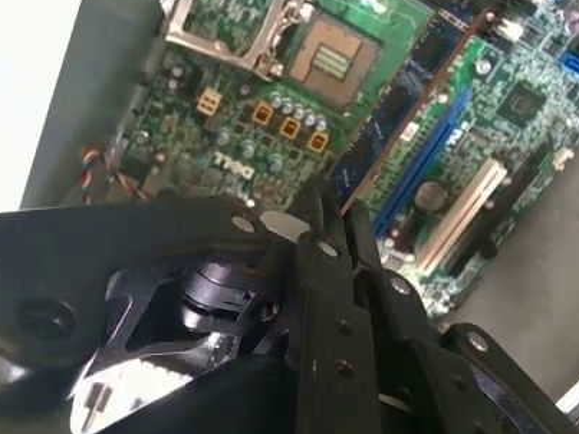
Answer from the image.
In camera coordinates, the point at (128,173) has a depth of 0.34 m.
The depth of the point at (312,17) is 0.31 m.
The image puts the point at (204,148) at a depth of 0.35 m.
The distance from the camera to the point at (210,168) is 0.36 m.
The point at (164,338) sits 0.10 m from the camera.
